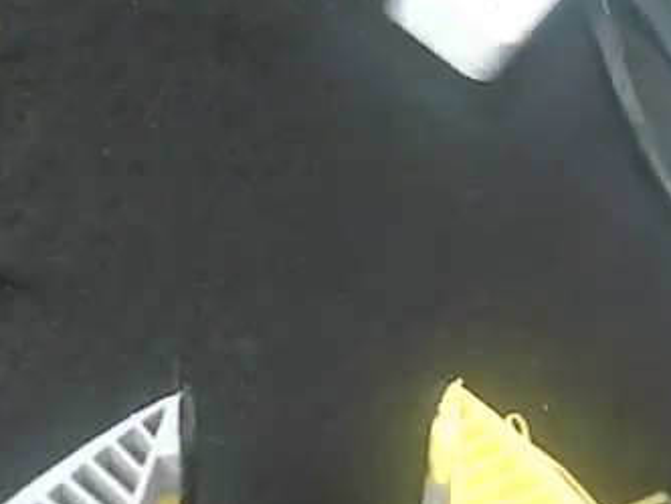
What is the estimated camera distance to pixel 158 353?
0.180 metres

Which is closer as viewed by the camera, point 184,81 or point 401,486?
point 401,486

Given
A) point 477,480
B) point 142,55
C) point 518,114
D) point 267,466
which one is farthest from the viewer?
point 518,114

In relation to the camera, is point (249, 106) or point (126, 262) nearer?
point (126, 262)

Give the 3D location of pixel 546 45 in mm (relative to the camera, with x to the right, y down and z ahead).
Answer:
(53, -51, 236)

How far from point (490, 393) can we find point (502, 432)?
3.59 inches

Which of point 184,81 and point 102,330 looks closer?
point 102,330

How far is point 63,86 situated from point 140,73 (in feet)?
0.055

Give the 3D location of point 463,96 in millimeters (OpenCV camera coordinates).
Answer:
(30, -37, 223)

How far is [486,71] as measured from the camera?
22.3 cm

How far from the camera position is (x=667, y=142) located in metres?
0.236

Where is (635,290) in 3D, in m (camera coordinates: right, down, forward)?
(0.069, 0.009, 0.216)

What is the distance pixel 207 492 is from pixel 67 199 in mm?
66

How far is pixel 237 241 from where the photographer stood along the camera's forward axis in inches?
7.61

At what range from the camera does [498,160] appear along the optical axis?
219mm

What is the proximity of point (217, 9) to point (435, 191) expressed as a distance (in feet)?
0.215

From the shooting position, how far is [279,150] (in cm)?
20.4

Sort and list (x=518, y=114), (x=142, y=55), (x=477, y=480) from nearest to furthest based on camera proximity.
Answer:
(x=477, y=480) → (x=142, y=55) → (x=518, y=114)

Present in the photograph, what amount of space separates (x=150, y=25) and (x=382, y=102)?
56 millimetres

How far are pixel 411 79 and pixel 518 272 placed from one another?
5.2 centimetres

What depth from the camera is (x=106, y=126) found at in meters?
0.195

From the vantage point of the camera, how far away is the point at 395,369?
192 mm

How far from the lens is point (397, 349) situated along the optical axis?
0.637ft
